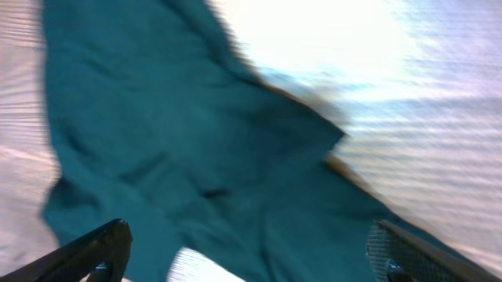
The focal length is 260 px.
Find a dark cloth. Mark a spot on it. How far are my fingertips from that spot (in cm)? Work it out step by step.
Where the fingertips would meet: pixel (248, 233), depth ≈ 9.5 cm
Dark cloth: pixel (192, 151), depth ≈ 25.4 cm
Ahead = object depth - fingertip depth = 25.4 - 9.5 = 15.9 cm
Right of the fingertips ≈ -5.6 cm
Down from the fingertips ≈ -2.3 cm
Distance = sqrt(ahead^2 + right^2 + down^2) = sqrt(15.9^2 + (-5.6)^2 + (-2.3)^2) = 17.0 cm
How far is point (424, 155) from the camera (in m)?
0.199
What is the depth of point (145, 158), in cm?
27.2
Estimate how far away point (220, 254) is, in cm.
27.5
